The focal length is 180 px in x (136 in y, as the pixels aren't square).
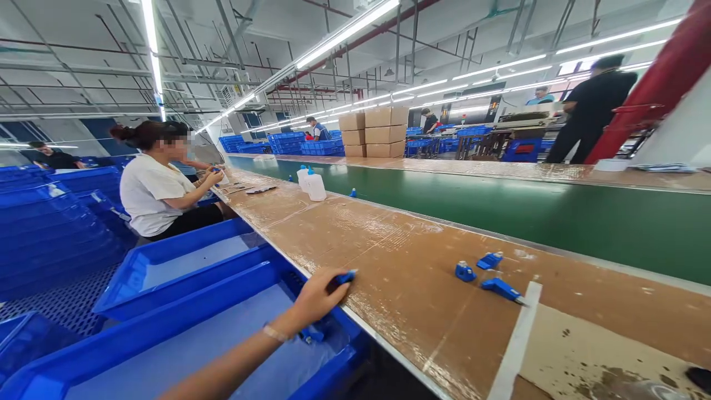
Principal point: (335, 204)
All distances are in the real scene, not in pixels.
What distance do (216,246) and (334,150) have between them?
2190 mm

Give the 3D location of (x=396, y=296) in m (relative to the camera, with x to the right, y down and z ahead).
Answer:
(0.112, 0.225, 0.326)

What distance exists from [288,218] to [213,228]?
0.603m

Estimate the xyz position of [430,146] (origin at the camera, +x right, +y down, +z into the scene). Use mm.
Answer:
(2164, -1717, 4052)

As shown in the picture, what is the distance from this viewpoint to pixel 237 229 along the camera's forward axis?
104.7cm

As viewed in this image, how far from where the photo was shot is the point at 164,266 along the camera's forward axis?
0.845 m

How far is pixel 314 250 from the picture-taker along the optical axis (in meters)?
0.489

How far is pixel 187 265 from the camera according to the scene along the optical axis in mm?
847

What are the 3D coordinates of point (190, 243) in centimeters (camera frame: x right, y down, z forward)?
(-77.1, 28.2, 94.4)

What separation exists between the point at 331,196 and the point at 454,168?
89.5 centimetres

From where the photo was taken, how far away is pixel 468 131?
330.6cm

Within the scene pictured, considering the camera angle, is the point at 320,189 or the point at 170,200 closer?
the point at 320,189

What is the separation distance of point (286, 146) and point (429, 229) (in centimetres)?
340.9

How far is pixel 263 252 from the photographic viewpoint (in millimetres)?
714

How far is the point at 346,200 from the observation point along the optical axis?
774mm

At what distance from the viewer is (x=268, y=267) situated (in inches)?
25.15

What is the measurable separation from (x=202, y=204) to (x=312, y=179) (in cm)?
122.6

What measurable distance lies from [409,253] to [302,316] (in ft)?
0.929

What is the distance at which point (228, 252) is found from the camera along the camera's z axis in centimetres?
92.1
